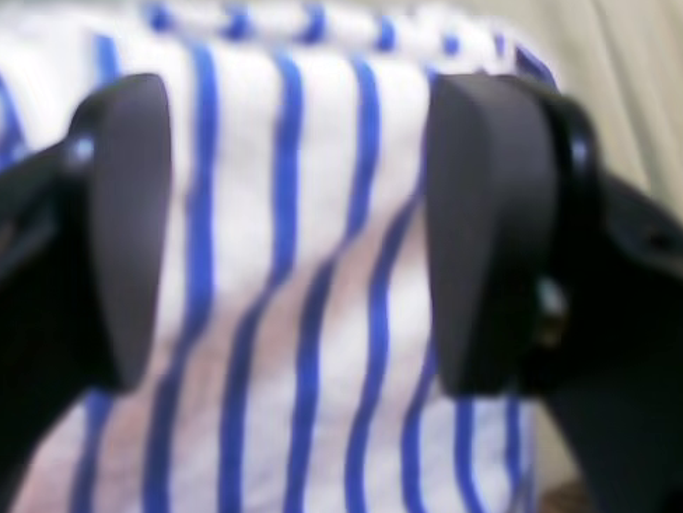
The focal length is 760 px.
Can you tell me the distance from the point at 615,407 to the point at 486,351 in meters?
0.016

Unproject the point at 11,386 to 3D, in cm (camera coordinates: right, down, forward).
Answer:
(-3.6, 1.4, 8.4)

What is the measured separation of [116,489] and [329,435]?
0.066 meters

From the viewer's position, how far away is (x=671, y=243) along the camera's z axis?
3.39 inches

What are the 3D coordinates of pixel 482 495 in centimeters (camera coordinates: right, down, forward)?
(4.6, 7.8, 26.6)

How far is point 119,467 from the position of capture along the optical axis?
210mm

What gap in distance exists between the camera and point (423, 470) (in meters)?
0.259

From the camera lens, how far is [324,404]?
24.2 centimetres

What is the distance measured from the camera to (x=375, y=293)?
24.4 centimetres

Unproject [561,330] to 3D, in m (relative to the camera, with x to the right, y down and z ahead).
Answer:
(0.027, 0.009, 0.097)

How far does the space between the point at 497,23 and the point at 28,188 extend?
271 mm

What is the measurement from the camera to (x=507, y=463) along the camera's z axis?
0.895ft

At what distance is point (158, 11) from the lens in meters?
0.234

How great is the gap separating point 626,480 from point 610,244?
2.6cm

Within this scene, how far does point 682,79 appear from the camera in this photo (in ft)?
1.260

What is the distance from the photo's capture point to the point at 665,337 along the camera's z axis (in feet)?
0.264

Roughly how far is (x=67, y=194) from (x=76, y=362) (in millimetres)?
23
